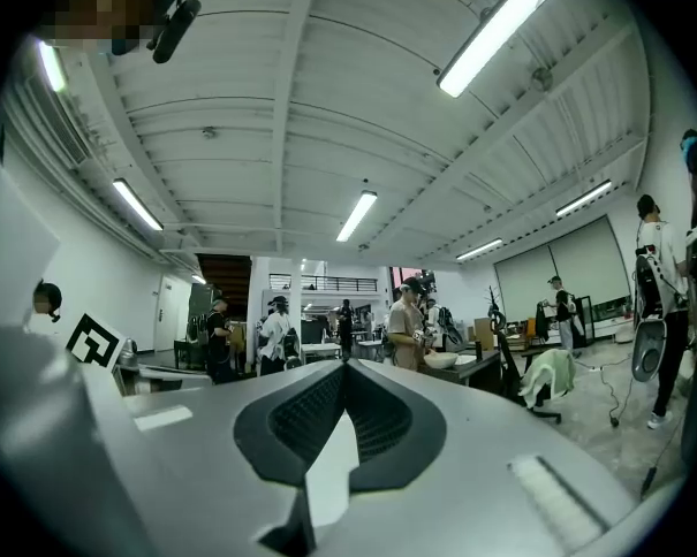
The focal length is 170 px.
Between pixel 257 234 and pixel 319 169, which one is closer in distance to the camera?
pixel 319 169

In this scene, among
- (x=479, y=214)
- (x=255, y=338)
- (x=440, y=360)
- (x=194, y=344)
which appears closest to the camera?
(x=440, y=360)

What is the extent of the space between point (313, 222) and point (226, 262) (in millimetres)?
2626

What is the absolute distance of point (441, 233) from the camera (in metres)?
3.313

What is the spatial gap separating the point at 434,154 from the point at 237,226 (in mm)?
3013

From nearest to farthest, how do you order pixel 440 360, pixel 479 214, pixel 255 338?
1. pixel 440 360
2. pixel 479 214
3. pixel 255 338

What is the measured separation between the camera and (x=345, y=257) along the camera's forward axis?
4.042m

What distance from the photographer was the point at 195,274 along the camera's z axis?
411.4cm

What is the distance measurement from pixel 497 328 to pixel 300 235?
3308 millimetres

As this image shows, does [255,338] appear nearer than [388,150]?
No

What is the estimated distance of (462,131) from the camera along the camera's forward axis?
1.242 meters

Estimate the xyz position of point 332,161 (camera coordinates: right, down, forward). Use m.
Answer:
(-0.177, -1.295, 1.708)

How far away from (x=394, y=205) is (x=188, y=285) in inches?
248.98

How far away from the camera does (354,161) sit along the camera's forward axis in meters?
1.717

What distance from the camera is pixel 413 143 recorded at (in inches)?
57.53

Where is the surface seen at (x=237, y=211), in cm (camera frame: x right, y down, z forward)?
(-174.4, -105.8, 237.2)

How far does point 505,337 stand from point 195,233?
470.4 cm

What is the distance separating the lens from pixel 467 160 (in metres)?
1.460

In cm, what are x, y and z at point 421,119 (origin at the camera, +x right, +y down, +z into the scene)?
(67.4, -146.9, 119.4)

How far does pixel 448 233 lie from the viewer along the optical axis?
332.7 cm

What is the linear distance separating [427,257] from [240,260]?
15.861 ft

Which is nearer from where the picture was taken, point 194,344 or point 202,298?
point 194,344

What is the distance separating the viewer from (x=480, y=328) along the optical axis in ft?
14.828
